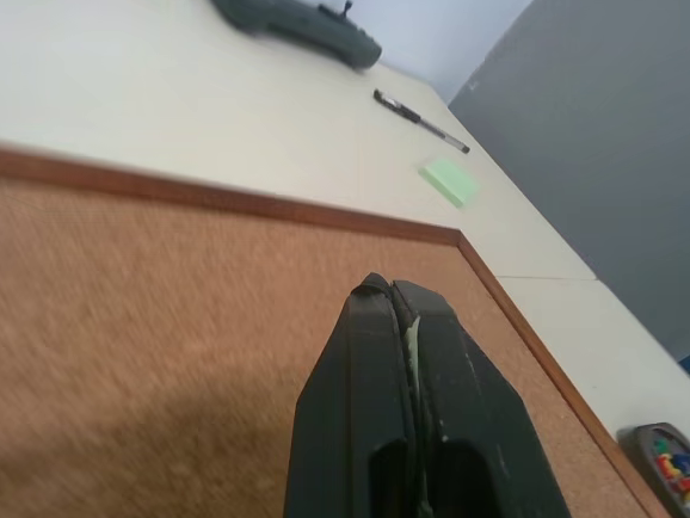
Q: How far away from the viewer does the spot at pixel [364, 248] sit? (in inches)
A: 10.4in
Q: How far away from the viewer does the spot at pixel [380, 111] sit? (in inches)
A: 19.9in
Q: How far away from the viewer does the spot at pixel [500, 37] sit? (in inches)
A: 29.5in
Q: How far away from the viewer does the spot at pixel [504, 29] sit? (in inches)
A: 29.1in
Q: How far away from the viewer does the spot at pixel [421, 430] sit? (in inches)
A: 2.4in
